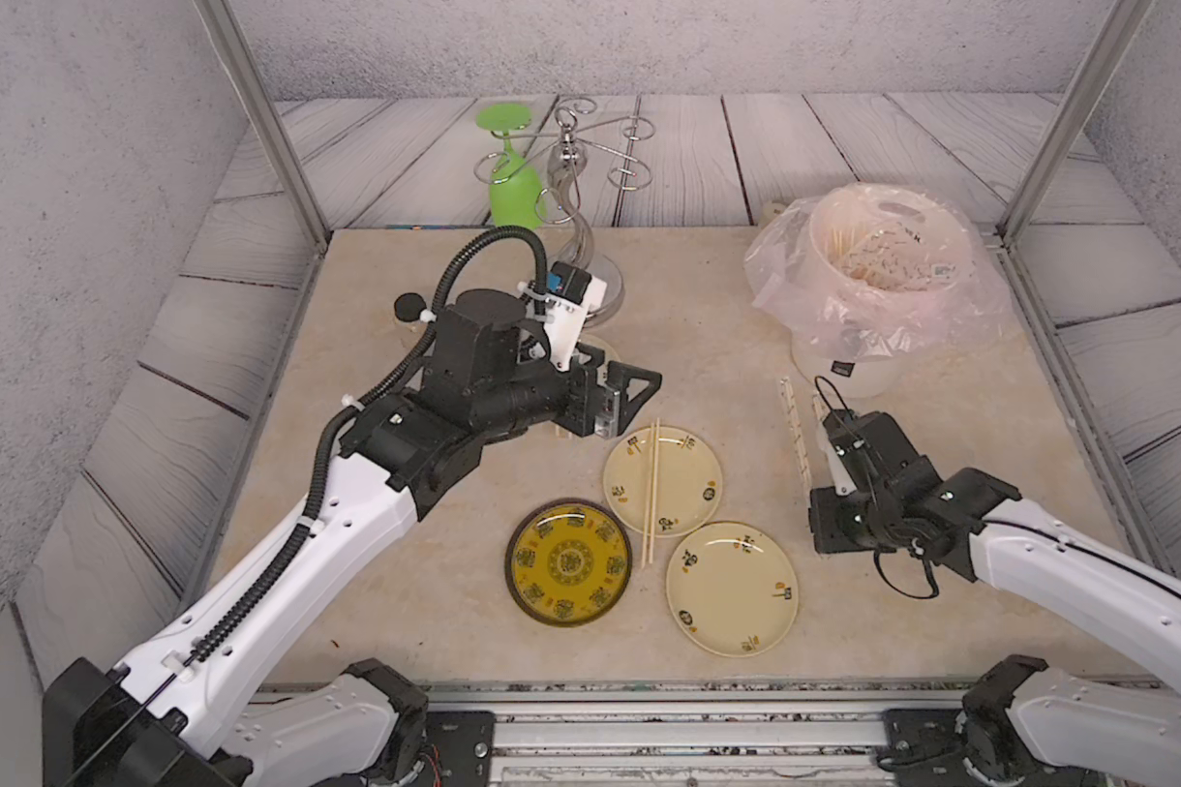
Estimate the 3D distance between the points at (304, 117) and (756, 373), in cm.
77.3
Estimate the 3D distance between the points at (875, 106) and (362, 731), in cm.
100.0
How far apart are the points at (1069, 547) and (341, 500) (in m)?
0.52
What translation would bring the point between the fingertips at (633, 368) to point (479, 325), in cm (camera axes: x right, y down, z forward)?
-11.7, -5.3, -18.5
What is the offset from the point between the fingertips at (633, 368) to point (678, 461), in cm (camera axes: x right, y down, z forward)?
6.0, 14.4, 21.2
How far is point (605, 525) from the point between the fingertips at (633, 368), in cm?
26.9
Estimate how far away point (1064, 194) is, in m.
1.13
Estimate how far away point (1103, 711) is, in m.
0.56
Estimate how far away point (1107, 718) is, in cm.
55.3
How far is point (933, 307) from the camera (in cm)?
83.5
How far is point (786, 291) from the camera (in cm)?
88.8
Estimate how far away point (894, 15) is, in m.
0.99
